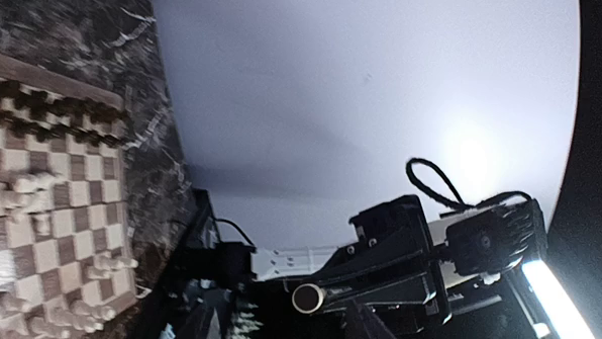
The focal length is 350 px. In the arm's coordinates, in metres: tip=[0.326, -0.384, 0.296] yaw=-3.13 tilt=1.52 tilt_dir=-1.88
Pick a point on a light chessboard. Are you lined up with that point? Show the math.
Light chessboard: pixel (5, 255)
Spot straight below the gripper: left of the image
Error right in the image ≈ 0.080 m
Error up in the image ≈ 0.065 m
Image right, in the arm's axes = (cos(yaw), sin(yaw)) = (cos(-3.13), sin(-3.13)) = (-1.000, -0.012)
Image up, in the arm's axes = (-sin(yaw), cos(yaw)) = (0.012, -1.000)
Move = error right * image right + error up * image up = 0.080 * (-1.000, -0.012) + 0.065 * (0.012, -1.000) = (-0.079, -0.066) m
New position = tip + move = (0.326, -0.384) + (-0.079, -0.066) = (0.247, -0.450) m
Length of the move = sqrt((-0.079)^2 + (-0.066)^2) = 0.103 m
Lined up (within 0.02 m)? 0.103 >= 0.02, so no
